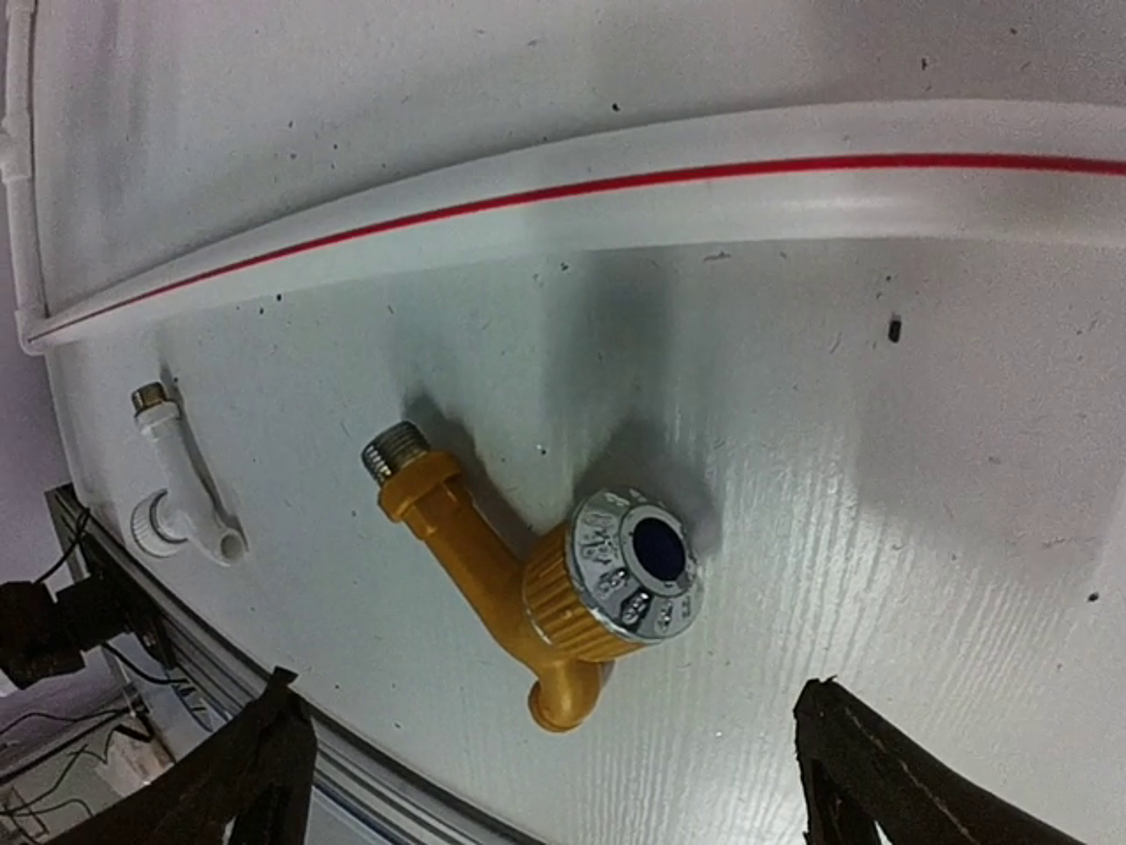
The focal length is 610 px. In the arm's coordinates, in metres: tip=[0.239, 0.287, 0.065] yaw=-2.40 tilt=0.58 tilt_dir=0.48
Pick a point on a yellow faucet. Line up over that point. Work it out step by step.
Yellow faucet: at (546, 581)
Spot straight below the gripper: (657, 612)
Gap right in the picture ≈ -0.027 m
Gap up in the picture ≈ 0.000 m
Picture right, in the arm's axes = (cos(yaw), sin(yaw)) = (cos(-2.40), sin(-2.40)) = (-0.737, -0.675)
Picture up, in the arm's axes = (-sin(yaw), cos(yaw)) = (0.675, -0.737)
Move = gap right × picture right + gap up × picture up = -0.027 × (-0.737, -0.675) + 0.000 × (0.675, -0.737) = (0.020, 0.018) m
Target = tip + move = (0.239, 0.287) + (0.020, 0.018) = (0.259, 0.305) m
Length of the move = √(0.020² + 0.018²) = 0.027 m
Lined up before moving (within 0.02 m)? 0.027 ≥ 0.02, so no
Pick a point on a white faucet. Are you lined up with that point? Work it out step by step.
White faucet: at (176, 502)
Spot straight below the gripper: (657, 612)
Gap right in the picture ≈ -0.277 m
Gap up in the picture ≈ -0.052 m (as if seen from straight overhead; perspective puts the point's pixel above the landing spot)
Picture right, in the arm's axes = (cos(yaw), sin(yaw)) = (cos(-2.40), sin(-2.40)) = (-0.737, -0.675)
Picture up, in the arm's axes = (-sin(yaw), cos(yaw)) = (0.675, -0.737)
Move = gap right × picture right + gap up × picture up = -0.277 × (-0.737, -0.675) + (-0.052) × (0.675, -0.737) = (0.169, 0.225) m
Target = tip + move = (0.239, 0.287) + (0.169, 0.225) = (0.408, 0.512) m
Length of the move = √(0.169² + 0.225²) = 0.281 m
Lined up (within 0.02 m)? 0.281 ≥ 0.02, so no
